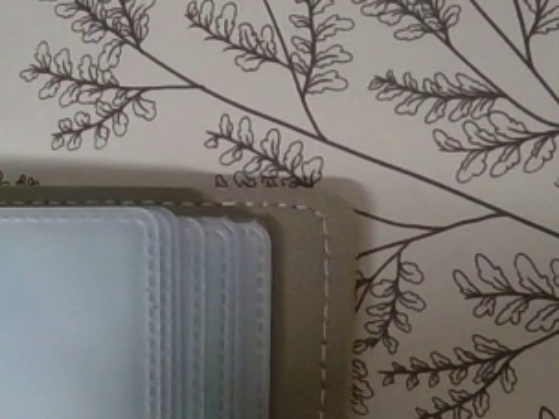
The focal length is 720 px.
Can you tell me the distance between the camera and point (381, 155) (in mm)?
103

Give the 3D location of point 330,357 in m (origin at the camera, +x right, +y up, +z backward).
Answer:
(0.007, -0.021, -0.100)

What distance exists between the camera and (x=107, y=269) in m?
0.100

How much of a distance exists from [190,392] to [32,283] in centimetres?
2.8

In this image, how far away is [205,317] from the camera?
0.098m

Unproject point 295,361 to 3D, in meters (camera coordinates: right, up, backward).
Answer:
(0.002, -0.021, -0.099)

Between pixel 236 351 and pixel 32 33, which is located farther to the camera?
pixel 32 33

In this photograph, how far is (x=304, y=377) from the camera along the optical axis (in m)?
0.099

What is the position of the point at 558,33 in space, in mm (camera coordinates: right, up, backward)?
(38, 24, -101)

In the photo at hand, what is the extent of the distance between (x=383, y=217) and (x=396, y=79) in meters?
0.020

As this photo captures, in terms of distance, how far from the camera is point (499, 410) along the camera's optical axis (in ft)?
0.312

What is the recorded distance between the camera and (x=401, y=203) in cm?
10.2

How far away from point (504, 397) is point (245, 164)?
0.049 m

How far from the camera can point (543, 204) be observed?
0.098 meters

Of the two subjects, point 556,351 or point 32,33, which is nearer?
point 556,351

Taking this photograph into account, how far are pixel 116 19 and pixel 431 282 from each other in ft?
0.209

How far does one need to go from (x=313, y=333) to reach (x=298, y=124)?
3.1 centimetres

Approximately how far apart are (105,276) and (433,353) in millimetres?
46

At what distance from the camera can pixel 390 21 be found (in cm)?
10.6

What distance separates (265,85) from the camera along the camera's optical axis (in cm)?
10.8
